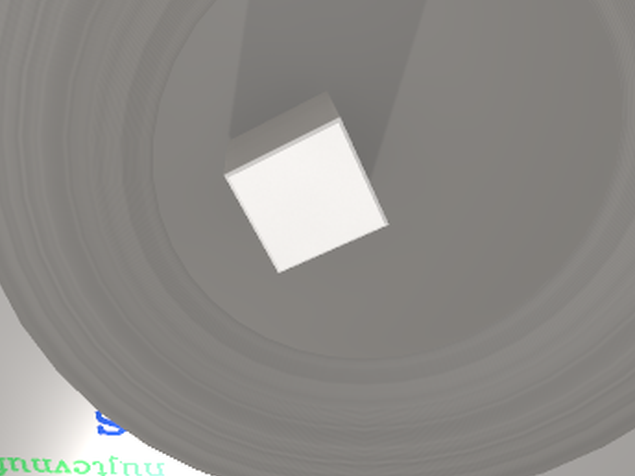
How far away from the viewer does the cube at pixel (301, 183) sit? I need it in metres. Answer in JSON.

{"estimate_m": 0.172}

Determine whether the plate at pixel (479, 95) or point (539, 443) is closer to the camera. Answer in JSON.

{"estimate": "plate at pixel (479, 95)"}

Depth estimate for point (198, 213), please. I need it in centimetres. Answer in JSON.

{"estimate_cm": 20.9}

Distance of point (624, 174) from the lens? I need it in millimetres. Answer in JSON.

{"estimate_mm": 217}

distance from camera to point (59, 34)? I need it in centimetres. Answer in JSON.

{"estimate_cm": 16.9}

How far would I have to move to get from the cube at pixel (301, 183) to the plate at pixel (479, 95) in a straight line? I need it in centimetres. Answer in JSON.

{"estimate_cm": 6.6}

